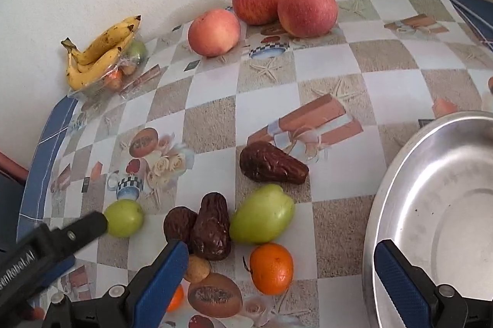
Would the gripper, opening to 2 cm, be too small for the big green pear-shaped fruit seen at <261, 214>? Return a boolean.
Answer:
true
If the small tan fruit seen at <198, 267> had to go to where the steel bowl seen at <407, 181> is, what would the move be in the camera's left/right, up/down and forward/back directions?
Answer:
right by 16.1 cm; up by 6.9 cm; back by 1.1 cm
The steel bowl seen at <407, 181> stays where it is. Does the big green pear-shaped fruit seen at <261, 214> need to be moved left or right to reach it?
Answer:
right
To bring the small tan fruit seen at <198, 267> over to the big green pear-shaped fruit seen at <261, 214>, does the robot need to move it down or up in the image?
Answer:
up
